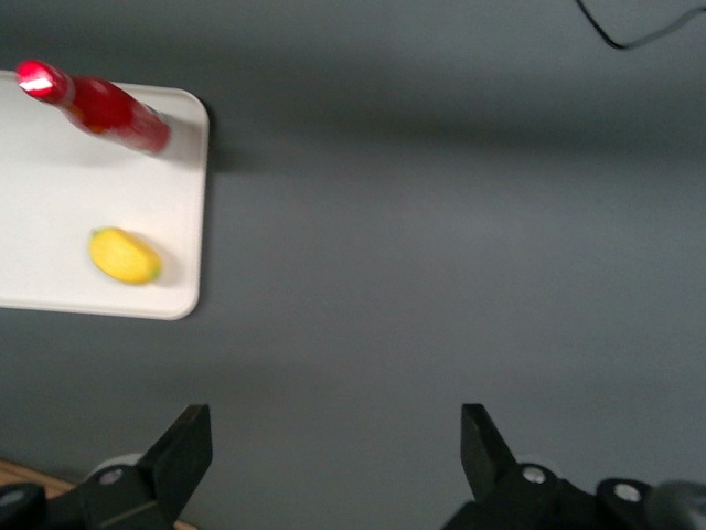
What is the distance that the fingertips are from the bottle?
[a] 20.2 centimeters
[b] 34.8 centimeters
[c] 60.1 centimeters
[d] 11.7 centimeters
[b]
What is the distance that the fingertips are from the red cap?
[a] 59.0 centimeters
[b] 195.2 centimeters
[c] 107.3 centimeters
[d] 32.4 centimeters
[d]
